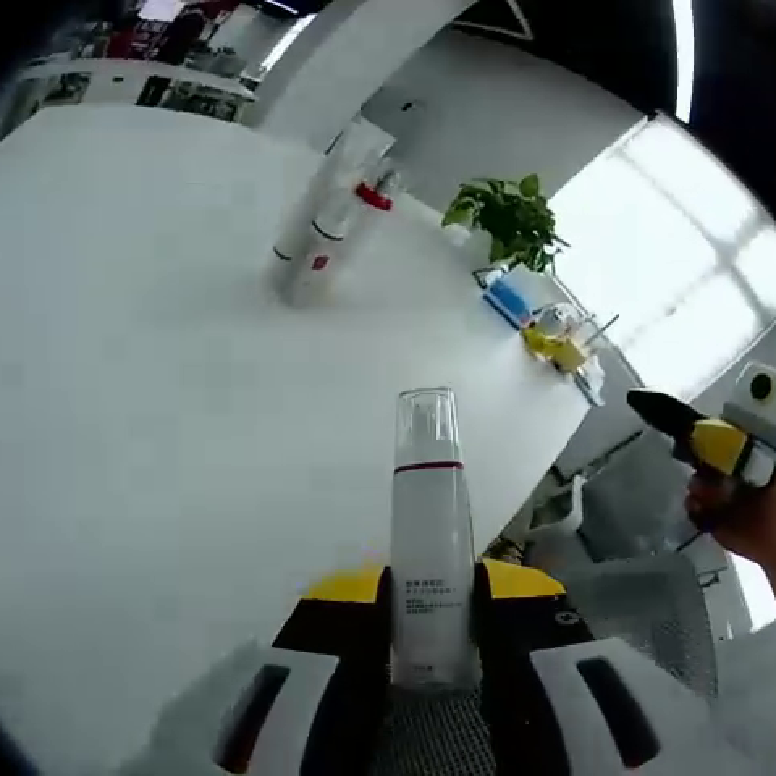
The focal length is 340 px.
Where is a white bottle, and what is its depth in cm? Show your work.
Location: (432, 542)
Opposite edges: (391, 540), (472, 539)
Span in pixels = sqrt((472 - 391)^2 + (540 - 539)^2) = 81 px
Physical span: about 2.6 cm
Depth = focal length * physical span / span in pixels = 340 * 2.6 / 81 = 10.9 cm
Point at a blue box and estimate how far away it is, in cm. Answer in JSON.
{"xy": [511, 298], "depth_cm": 86.6}
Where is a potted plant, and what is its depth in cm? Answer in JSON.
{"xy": [505, 219], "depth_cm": 92.9}
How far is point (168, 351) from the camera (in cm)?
18.8
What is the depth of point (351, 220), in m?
0.28
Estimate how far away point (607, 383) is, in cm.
213.8
